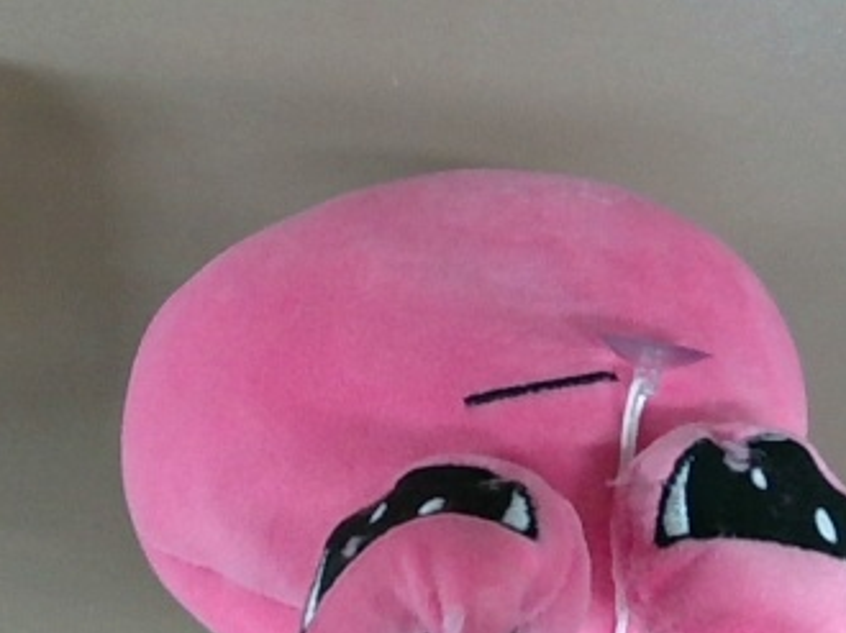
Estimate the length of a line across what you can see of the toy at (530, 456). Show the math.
Actual size ≈ 15.0 cm
Opposite edges: (132, 511), (802, 420)
Apparent size = sqrt((802 - 132)^2 + (511 - 420)^2) = 676 px
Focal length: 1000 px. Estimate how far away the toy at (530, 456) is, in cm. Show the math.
Depth = focal length * actual size / apparent size = 1000 * 15.0 / 676 = 22.2 cm
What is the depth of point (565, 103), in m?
0.445
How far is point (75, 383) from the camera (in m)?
0.526
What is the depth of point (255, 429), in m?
0.214
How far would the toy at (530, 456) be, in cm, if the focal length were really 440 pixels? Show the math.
Depth = focal length * actual size / apparent size = 440 * 15.0 / 676 = 9.8 cm
